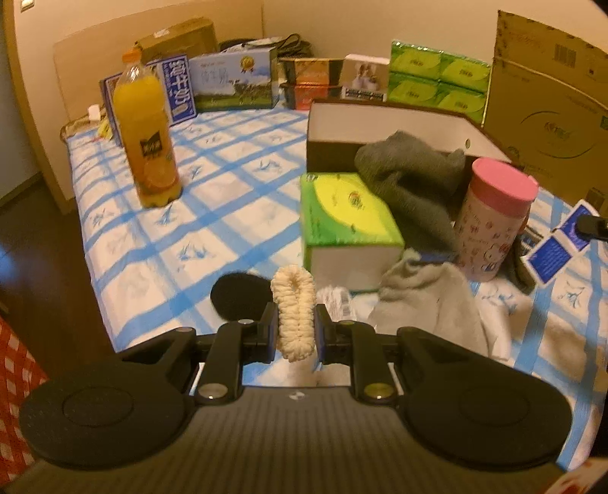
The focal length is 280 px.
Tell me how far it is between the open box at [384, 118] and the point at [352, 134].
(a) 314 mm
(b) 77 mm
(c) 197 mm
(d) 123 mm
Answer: b
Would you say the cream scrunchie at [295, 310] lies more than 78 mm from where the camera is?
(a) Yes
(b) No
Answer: a
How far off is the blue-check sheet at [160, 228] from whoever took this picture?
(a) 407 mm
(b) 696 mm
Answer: a
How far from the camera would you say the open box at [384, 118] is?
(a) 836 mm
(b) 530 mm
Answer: b
